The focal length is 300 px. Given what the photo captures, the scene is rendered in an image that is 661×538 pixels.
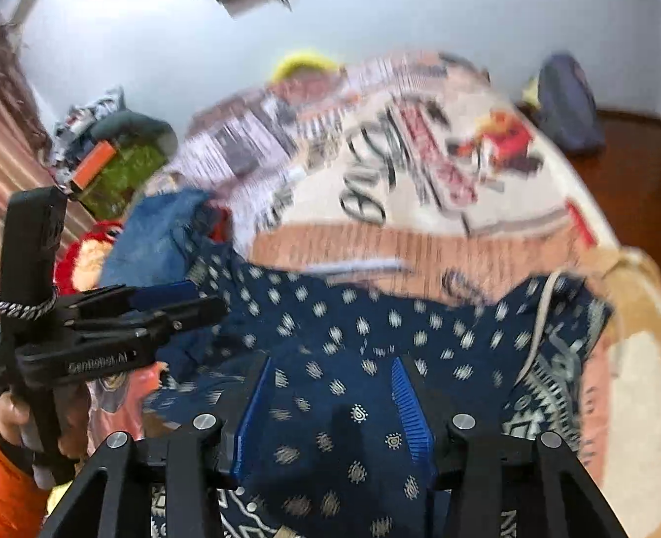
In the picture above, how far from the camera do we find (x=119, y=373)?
0.363 feet

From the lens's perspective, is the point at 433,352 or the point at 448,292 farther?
the point at 448,292

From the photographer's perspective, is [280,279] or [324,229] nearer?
[280,279]

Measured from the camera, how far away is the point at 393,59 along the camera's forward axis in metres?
0.548

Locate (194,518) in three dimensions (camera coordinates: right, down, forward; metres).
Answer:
(-0.026, 0.047, 0.039)

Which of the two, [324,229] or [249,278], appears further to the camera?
[324,229]

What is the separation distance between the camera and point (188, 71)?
3.739ft

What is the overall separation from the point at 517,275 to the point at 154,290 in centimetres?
30.6

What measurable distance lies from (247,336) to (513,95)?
1.484 meters

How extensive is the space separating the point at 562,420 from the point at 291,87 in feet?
2.446

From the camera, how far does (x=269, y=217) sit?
409 mm

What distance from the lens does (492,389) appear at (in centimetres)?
17.1

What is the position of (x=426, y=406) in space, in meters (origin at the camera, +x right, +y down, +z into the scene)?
(0.027, 0.039, 0.078)

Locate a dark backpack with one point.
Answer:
(566,105)

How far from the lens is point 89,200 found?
1250mm

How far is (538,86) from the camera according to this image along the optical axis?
0.888 m

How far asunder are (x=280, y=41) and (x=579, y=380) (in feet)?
4.686

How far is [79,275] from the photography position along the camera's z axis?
0.551m
